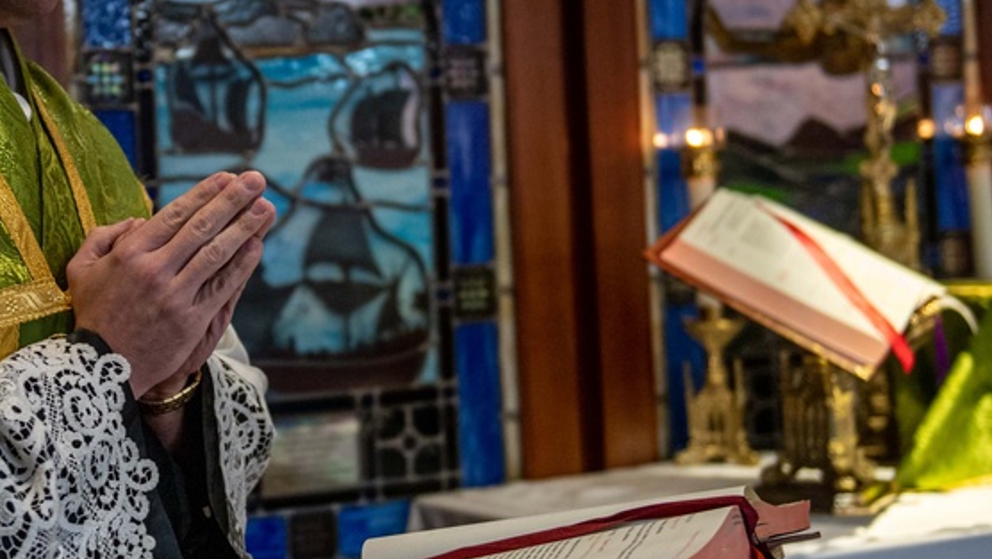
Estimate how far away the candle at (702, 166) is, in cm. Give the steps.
Edge pixels: (697, 124), (697, 208)
Actual size ~ 18.8 cm
Apparent size = 208 - 124 = 84 px
Focal length ~ 1750 px
Distance from the camera = focal length * actual size / apparent size = 1750 * 18.8 / 84 = 391.7 cm
